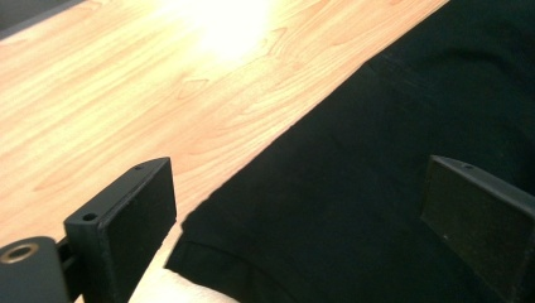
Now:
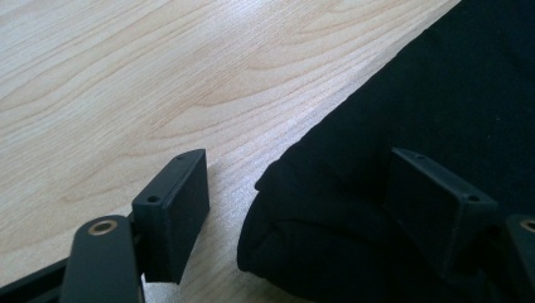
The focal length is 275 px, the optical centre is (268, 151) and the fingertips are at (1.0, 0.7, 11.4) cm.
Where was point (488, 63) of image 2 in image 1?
[326, 145]
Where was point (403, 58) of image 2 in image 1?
[275, 146]
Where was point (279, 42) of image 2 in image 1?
[208, 136]
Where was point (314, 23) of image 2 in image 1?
[230, 122]
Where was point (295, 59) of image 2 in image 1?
[217, 147]
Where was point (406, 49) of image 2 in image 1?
[278, 139]
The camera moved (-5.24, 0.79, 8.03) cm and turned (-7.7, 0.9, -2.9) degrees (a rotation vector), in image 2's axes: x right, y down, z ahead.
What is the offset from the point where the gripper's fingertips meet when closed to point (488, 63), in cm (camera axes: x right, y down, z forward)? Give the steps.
Match in image 1: (326, 145)
Lens distortion: small
Corrected for the turn = (326, 145) rotated by (7.7, -0.9, 2.9) degrees = (323, 111)
Disparity in x = 323 - 488 = -165 px
Pixels from centre = 323 - 268 = 55 px
Depth = (focal length · move right - pixels from centre · move ahead) / disparity = (275 · (-5.24) - 55 · 8.03) / (-165) = (-1441 - 441.65) / (-165) = -1882.65 / (-165) = 11.4 cm
Right of the camera ≈ 9.3 cm
Down from the camera ≈ -3.7 cm
Offset = (right, down, depth) - fingertips = (9.3, -3.7, 11.4) - (1.0, 0.7, 11.4) = (8.3, -4.4, 0.0) cm
Would closing now pinch that exact spot? no
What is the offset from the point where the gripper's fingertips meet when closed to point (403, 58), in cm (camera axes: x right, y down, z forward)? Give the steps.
Match in image 1: (275, 146)
Lens distortion: small
Corrected for the turn = (275, 146) rotated by (7.7, -0.9, 2.9) degrees = (272, 109)
Disparity in x = 272 - 403 = -131 px
Pixels from centre = 272 - 268 = 4 px
Depth = (focal length · move right - pixels from centre · move ahead) / disparity = (275 · (-5.24) - 4 · 8.03) / (-131) = (-1441 - 32.12) / (-131) = -1473.12 / (-131) = 11.2 cm
Right of the camera = (x - centre x) · depth / focal length = (403 - 268) · 11.2 / 275 = 5.5 cm
Down from the camera = (y - centre y) · depth / focal length = (58 - 151) · 11.2 / 275 = -3.8 cm
Offset = (right, down, depth) - fingertips = (5.5, -3.8, 11.2) - (1.0, 0.7, 11.4) = (4.5, -4.5, -0.2) cm
Would closing now pinch that exact spot? no
